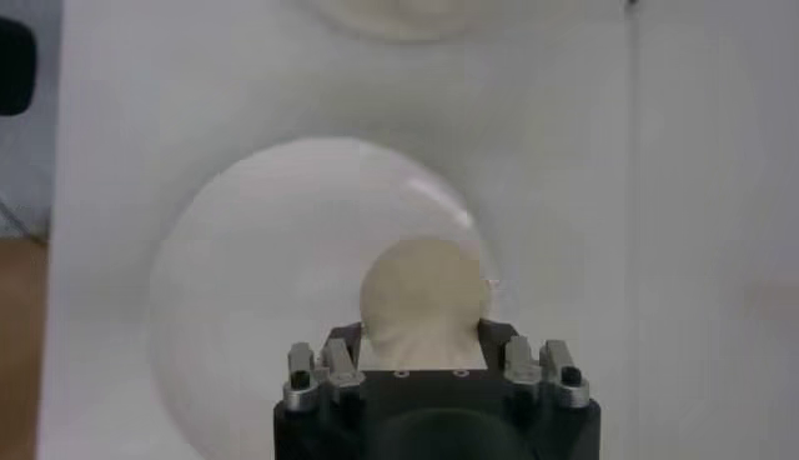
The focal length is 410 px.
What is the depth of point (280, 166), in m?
0.35
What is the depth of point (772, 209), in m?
0.57
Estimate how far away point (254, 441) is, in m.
0.35
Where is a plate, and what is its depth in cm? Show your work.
Pixel: (251, 276)
Opposite edges: (159, 387), (423, 169)
Apparent span = √((423 − 159)² + (387 − 169)²) = 342 px
Real span ≈ 29.0 cm
Depth = focal length × real span / apparent span = 410 × 29.0 / 342 = 34.8 cm
